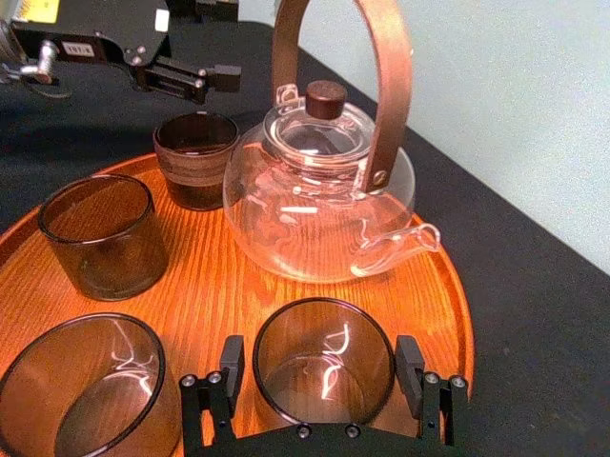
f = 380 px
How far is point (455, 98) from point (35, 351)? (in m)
0.407 m.

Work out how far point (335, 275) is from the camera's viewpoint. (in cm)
25.3 cm.

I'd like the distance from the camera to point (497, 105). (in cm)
35.2 cm.

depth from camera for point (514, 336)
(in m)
0.257 m.

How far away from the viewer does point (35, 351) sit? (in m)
0.167 m.

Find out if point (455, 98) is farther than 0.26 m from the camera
Yes.

